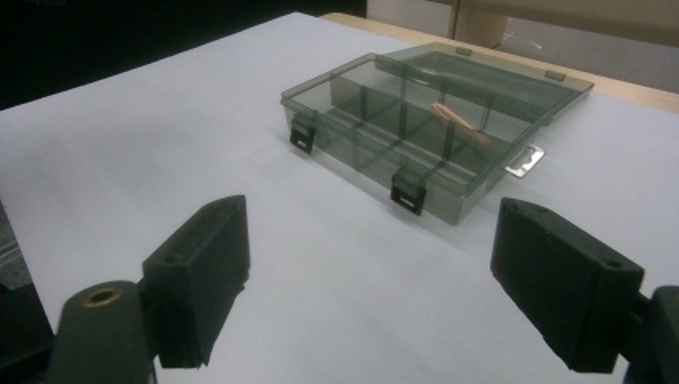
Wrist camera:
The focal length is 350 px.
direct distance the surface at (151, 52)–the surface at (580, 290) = 27.1 inches
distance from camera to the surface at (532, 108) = 11.6 inches
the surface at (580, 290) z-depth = 2.6 inches
